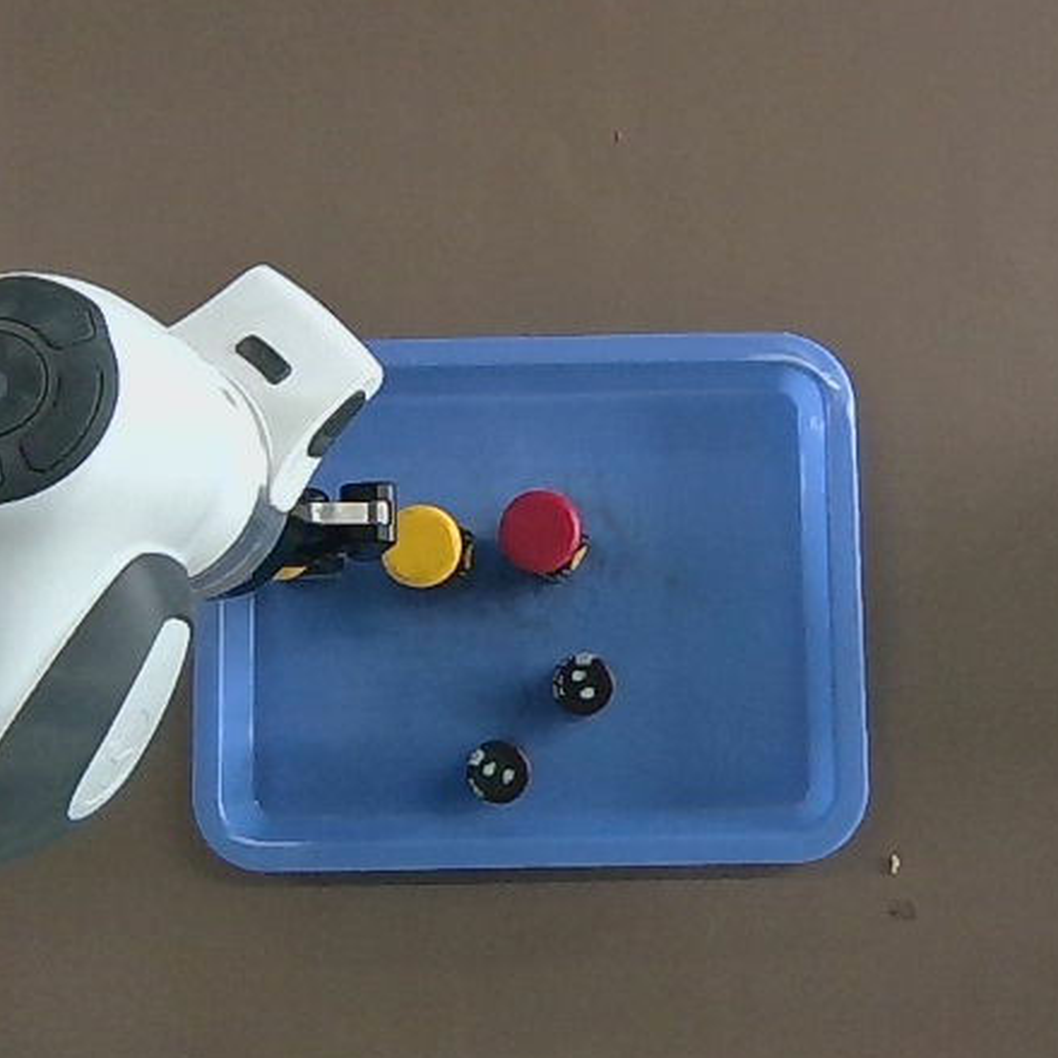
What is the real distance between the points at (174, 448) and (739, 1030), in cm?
48.2
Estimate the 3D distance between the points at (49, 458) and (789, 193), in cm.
51.5
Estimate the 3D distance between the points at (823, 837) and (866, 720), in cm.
6.3
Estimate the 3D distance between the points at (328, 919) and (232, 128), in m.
0.418
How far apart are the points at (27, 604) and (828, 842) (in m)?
0.472
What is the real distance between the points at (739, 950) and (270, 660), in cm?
28.1
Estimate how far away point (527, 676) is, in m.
0.840
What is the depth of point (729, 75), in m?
0.882
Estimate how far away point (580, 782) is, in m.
0.839
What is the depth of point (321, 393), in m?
0.602
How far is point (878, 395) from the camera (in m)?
0.866
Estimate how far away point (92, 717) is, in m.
0.490
